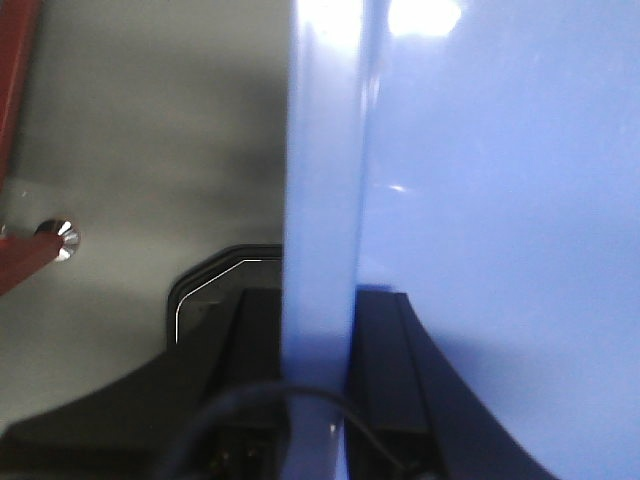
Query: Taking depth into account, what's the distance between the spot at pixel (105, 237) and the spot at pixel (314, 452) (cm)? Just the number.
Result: 91.4
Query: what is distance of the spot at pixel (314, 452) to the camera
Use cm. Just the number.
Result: 9.9
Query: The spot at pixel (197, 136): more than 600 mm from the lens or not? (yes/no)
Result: Yes
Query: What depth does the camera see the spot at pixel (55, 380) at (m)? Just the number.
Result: 0.947
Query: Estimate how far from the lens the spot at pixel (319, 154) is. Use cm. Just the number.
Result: 7.8
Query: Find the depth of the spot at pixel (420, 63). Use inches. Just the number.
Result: 4.7
